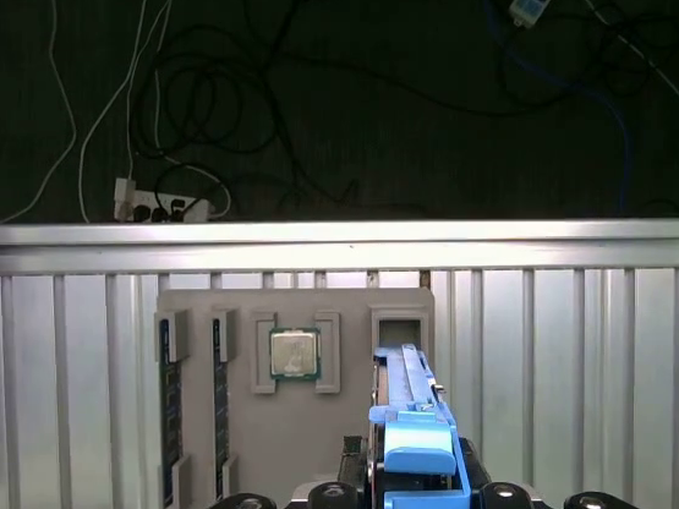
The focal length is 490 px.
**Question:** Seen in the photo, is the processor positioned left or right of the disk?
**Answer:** left

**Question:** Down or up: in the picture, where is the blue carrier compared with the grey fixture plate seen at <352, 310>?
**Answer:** down

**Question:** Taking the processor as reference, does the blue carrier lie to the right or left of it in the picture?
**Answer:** right

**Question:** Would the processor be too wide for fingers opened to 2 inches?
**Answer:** no

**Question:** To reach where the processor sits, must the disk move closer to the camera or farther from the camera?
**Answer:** farther

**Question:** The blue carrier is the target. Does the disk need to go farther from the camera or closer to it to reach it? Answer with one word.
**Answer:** closer

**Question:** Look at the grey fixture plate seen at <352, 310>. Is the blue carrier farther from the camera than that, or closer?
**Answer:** closer

